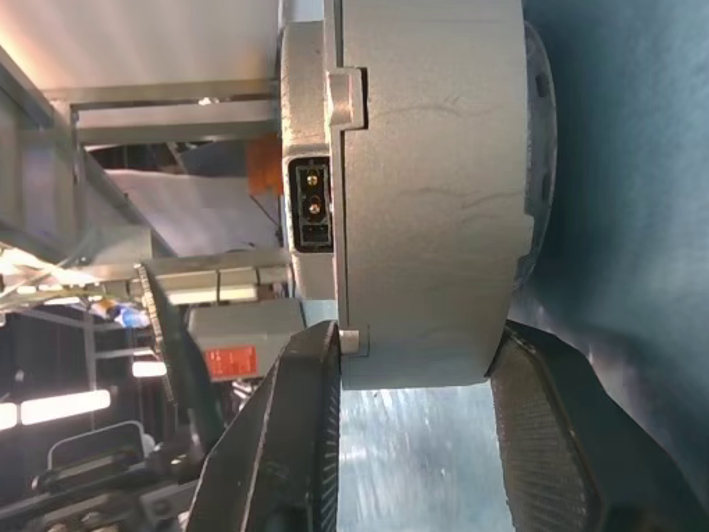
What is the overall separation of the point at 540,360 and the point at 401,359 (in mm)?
23

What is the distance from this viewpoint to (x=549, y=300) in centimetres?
11.4

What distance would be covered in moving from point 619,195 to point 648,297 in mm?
17

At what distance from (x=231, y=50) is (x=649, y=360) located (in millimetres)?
964

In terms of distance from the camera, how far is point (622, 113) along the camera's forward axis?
8.7 cm

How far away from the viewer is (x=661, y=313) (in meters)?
0.083

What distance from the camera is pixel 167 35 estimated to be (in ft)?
2.881

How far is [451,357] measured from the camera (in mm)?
91

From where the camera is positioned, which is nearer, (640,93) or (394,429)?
(640,93)

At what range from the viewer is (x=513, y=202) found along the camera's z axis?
0.075 m

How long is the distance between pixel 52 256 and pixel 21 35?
13.90 inches

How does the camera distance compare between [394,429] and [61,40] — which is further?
[61,40]

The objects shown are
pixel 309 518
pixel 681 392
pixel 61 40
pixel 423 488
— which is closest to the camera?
pixel 309 518

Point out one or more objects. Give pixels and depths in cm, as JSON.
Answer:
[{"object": "housing", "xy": [426, 177], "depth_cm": 7.5}]

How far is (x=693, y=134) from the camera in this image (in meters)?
0.075

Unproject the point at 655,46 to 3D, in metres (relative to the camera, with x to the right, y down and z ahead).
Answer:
(0.044, -0.032, 0.080)

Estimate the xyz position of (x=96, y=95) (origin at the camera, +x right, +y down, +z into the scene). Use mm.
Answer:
(-466, -309, 982)

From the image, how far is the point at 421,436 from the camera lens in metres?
0.224
